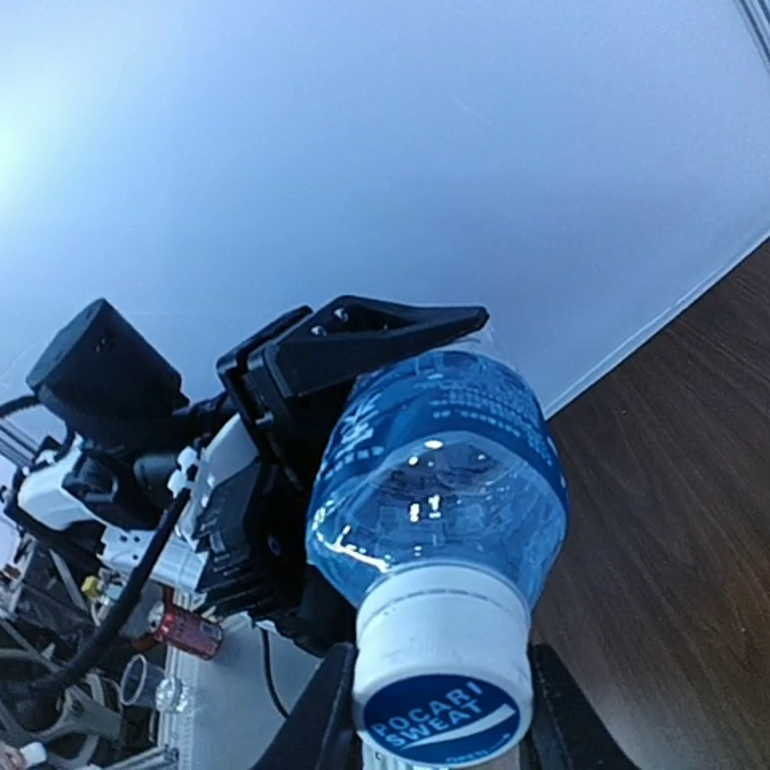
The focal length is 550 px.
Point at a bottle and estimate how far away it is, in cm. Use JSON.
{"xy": [438, 512], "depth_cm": 10.8}
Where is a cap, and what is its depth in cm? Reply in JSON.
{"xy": [443, 693], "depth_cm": 7.5}
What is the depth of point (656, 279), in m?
0.61
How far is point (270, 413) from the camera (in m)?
0.20
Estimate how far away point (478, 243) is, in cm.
55.1
